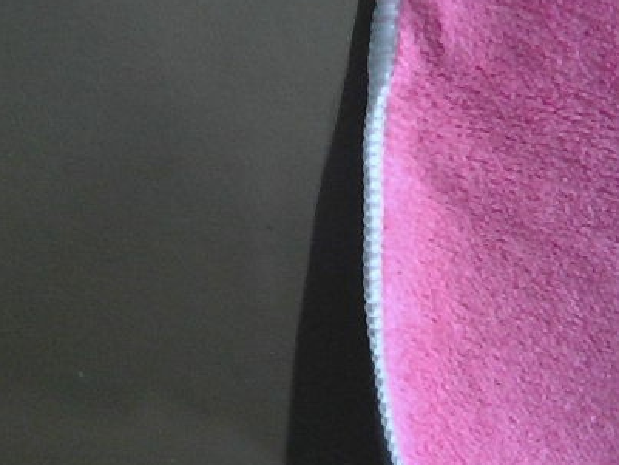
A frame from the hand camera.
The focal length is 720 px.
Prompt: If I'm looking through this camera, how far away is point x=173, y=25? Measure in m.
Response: around 0.189 meters

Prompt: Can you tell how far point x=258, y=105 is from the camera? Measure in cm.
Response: around 19.1 centimeters

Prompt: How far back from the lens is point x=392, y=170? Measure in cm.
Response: around 19.3 centimeters

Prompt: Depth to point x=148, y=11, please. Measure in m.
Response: around 0.188 meters

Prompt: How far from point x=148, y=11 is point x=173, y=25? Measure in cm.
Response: around 0.7 centimeters

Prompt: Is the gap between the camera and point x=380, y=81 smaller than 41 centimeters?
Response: yes

